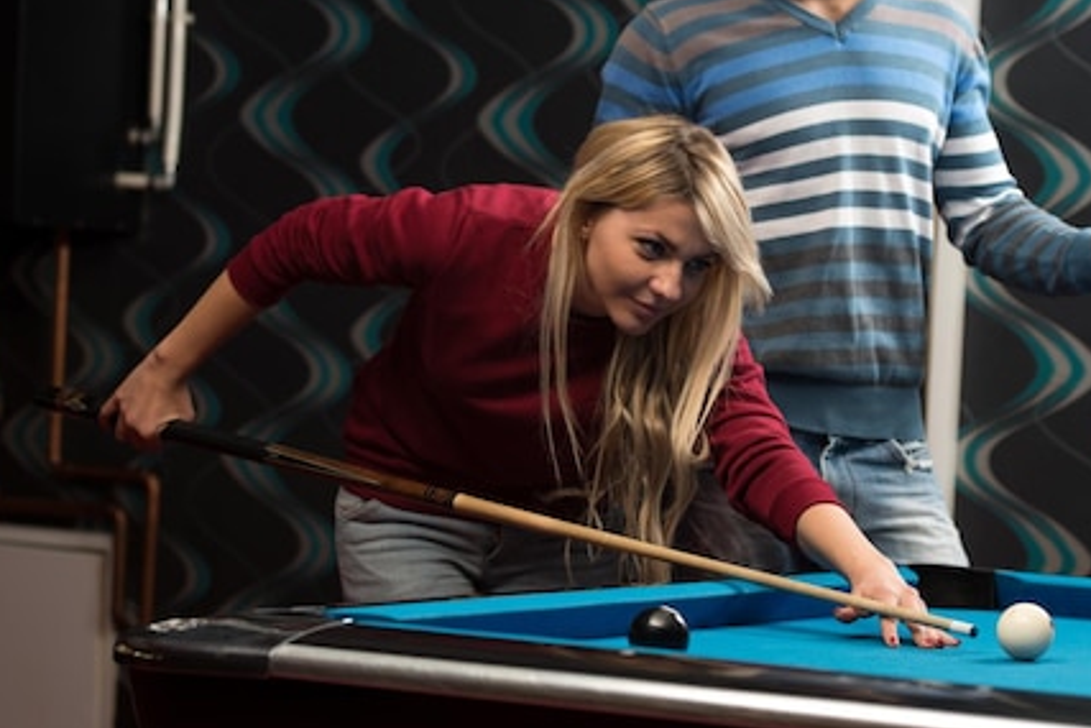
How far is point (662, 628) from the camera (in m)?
1.903
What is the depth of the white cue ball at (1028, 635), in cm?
197.6
